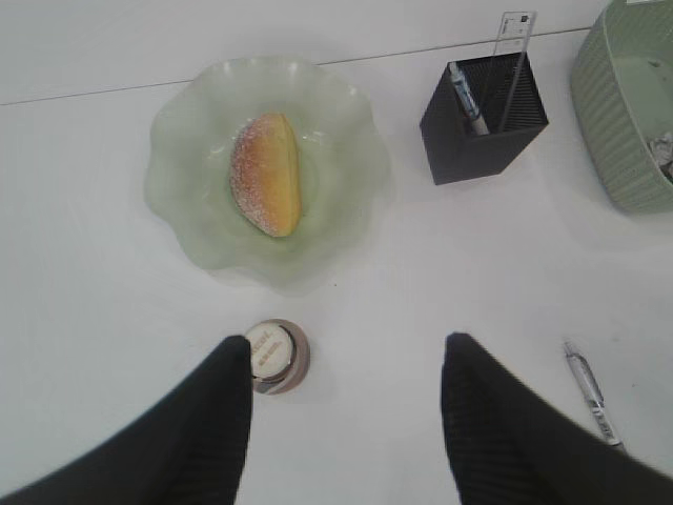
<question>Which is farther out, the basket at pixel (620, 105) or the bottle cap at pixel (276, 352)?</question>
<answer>The basket.</answer>
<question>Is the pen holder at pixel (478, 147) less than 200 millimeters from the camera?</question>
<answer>No.</answer>
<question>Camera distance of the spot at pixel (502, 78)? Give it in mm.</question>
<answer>472 millimeters.</answer>
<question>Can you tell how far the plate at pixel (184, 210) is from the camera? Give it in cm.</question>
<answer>47 centimeters.</answer>
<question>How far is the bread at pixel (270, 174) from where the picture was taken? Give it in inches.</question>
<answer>18 inches.</answer>
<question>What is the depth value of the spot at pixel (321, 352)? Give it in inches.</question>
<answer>19 inches.</answer>
